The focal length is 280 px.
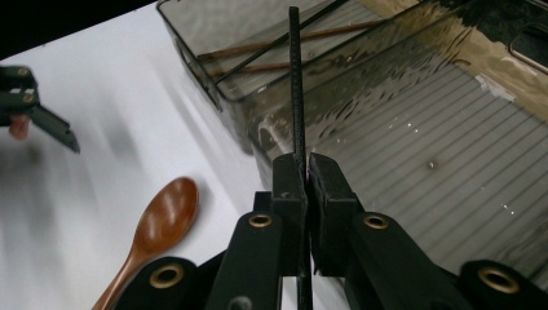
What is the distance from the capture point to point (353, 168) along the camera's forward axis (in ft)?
0.795

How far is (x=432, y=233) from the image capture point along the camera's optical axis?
0.208m

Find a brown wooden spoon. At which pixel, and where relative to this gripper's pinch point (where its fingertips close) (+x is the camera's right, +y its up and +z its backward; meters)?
(158,224), offset (-0.097, -0.047, -0.102)

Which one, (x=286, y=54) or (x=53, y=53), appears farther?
(x=53, y=53)

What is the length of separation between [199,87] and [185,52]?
0.128 ft

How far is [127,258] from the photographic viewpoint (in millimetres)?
207

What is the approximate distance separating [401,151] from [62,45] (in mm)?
439

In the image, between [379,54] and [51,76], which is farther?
[51,76]

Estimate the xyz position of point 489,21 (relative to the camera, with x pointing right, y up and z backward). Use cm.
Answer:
(19.9, 12.3, -25.7)

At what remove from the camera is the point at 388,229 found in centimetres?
6.6

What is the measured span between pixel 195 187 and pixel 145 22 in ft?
0.942

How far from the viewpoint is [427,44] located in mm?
239

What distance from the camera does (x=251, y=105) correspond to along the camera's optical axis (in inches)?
7.82

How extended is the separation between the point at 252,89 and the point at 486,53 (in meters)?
0.233

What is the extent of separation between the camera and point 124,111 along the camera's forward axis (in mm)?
302

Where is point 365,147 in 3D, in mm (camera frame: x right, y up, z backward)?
(82, 6, -252)

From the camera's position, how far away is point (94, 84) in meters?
0.329

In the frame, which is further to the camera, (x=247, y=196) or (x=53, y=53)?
(x=53, y=53)

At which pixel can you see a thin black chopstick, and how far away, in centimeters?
(296, 78), 13.2 centimeters
